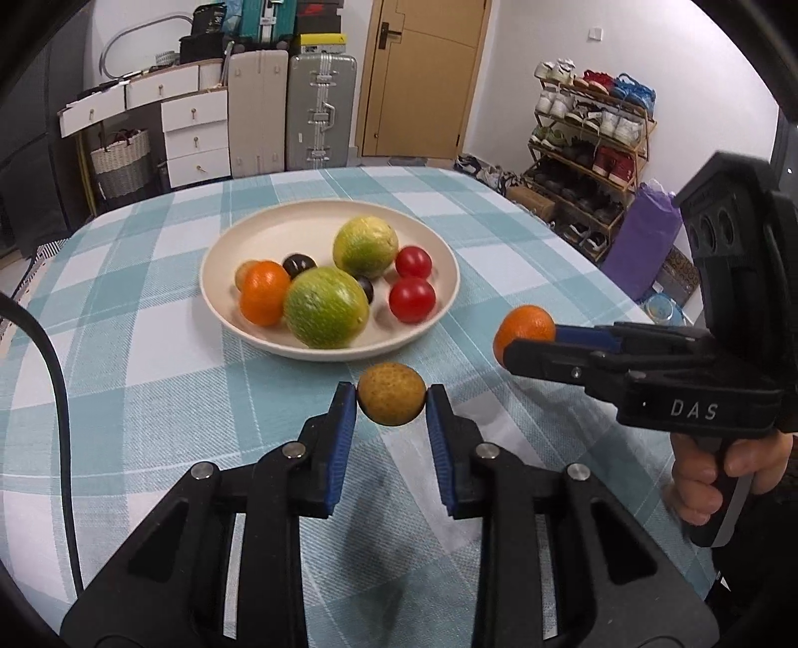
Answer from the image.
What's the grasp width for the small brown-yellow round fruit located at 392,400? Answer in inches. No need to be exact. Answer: Somewhere near 1 inch.
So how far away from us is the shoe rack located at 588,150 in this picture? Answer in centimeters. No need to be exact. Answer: Roughly 121 centimeters from the viewpoint.
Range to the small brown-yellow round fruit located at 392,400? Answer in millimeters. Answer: It's 115 millimeters away.
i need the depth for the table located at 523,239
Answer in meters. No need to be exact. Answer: Roughly 0.36 meters.
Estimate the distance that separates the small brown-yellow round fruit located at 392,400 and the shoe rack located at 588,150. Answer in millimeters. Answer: roughly 1767 millimeters
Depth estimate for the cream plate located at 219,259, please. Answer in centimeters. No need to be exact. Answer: Close to 22 centimeters.
